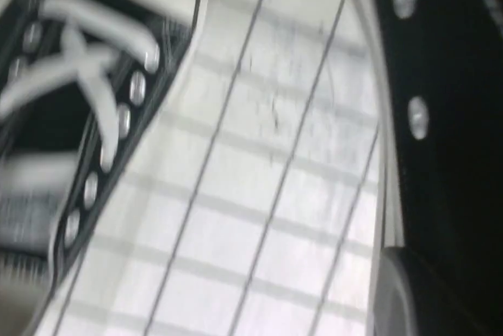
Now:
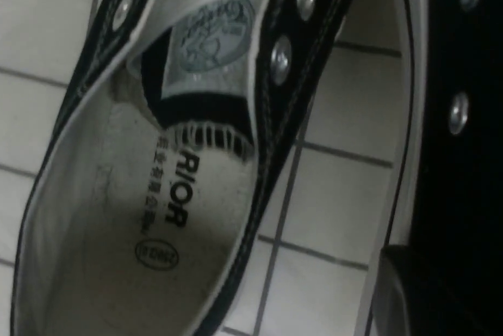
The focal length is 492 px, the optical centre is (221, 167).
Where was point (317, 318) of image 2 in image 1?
out of view
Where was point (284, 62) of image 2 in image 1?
[77, 228]
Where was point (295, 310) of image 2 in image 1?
out of view
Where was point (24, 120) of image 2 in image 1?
out of view
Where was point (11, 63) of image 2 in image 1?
out of view
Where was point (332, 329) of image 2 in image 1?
out of view
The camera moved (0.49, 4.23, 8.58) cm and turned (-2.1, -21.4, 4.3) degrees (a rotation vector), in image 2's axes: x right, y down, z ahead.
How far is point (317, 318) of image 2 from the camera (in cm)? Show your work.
Match in image 1: out of view, so can't triangulate
Depth ≈ 19.7 cm
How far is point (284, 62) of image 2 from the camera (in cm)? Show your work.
Match in image 1: (77, 228)
Lens distortion: small
Without the rotation = (77, 228) rotated by (2.1, 21.4, -4.3) degrees = (269, 211)
Parallax in y = 211 − 62 = 149 px
Pixels from centre = 211 − 167 = 44 px
Depth = (focal length × move down − pixels from centre × move ahead) / parallax = (492 × 4.23 − 44 × 8.58) / 149 = (2081.16 − 377.52) / 149 = 1703.64 / 149 = 11.4 cm
